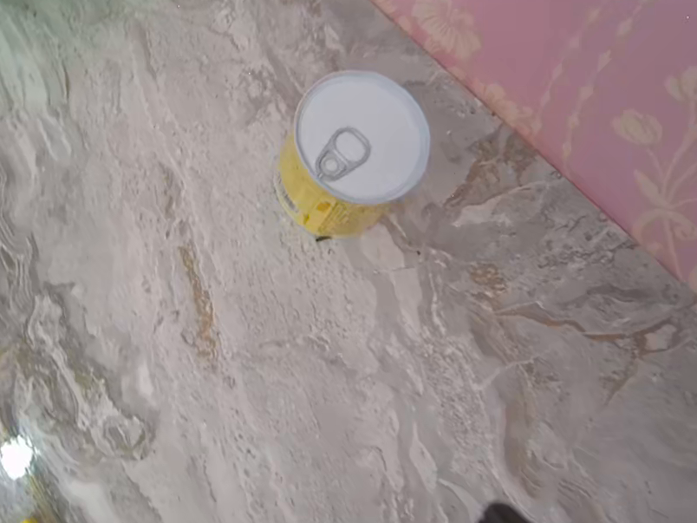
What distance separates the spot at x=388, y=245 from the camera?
38.6 centimeters

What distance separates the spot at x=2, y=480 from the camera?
28.1 centimeters

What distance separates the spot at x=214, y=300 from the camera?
34.1 centimeters

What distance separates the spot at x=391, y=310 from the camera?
37.5 centimeters

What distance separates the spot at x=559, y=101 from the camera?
40.0 centimeters

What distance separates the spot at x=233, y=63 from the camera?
38.3 centimeters

